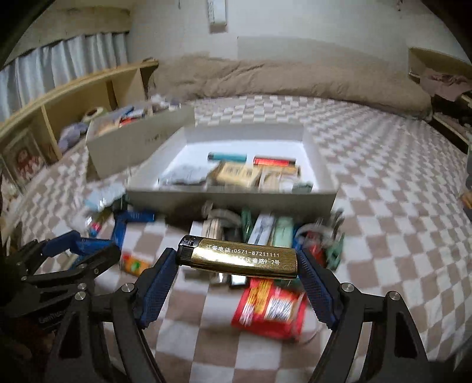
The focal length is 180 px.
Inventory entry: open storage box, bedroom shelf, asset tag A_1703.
**Question:** What distance separates the object @ 270,308 from the camera?
**Answer:** approx. 5.9in

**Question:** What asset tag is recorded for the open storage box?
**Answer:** A_1703

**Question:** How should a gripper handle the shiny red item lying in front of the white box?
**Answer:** Gently, without squeezing hard

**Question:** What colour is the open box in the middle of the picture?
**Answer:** The open box is white.

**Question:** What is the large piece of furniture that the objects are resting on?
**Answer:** It is a bed with a patterned cover.

